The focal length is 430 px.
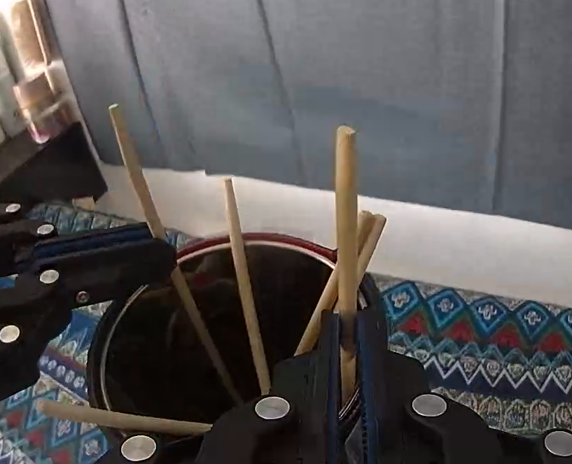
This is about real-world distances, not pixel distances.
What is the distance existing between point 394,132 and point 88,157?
511mm

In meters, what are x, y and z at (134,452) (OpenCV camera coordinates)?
(-0.028, 0.040, 0.067)

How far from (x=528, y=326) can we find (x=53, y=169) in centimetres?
65.9

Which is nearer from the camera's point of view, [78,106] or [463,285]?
[463,285]

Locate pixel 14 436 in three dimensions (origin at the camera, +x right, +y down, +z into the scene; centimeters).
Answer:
(-24.3, 17.8, 29.1)

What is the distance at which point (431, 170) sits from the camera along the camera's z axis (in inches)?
14.95

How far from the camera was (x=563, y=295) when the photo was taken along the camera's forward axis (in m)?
0.38

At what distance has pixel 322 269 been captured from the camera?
16.7 cm

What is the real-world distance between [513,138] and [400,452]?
0.32 m

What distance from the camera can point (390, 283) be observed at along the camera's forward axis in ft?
1.17

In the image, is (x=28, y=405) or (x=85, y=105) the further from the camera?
(x=85, y=105)

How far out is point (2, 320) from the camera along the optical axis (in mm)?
108

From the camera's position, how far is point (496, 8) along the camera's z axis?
256mm

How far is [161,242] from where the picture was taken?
158mm

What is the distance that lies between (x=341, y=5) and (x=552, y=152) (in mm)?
216

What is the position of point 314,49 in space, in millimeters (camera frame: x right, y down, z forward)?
(22, -161, 356)

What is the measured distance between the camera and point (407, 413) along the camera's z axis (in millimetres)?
75

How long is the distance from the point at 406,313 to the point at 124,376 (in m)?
0.24

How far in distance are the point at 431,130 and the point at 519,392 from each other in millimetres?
229

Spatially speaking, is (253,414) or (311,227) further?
(311,227)

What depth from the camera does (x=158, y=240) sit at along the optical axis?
6.29 inches

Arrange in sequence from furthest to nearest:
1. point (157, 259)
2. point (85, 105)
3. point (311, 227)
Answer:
point (85, 105)
point (311, 227)
point (157, 259)

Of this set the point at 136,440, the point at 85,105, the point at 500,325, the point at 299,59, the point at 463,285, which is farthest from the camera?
the point at 85,105
